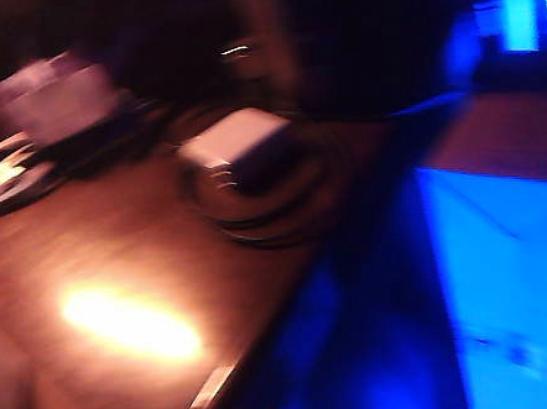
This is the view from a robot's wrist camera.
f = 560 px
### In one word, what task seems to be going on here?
Unclear

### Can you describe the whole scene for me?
This is a blurry, dimly lit view of a brown surface with a bright glare on it, a pale blocky object and some dark looping cables. Another pale object sits near the left edge. The right side is dark with areas of vivid blue light.

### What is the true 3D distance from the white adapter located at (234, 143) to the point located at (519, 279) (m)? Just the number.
0.27

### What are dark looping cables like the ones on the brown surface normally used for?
Cables normally carry power or data between devices.

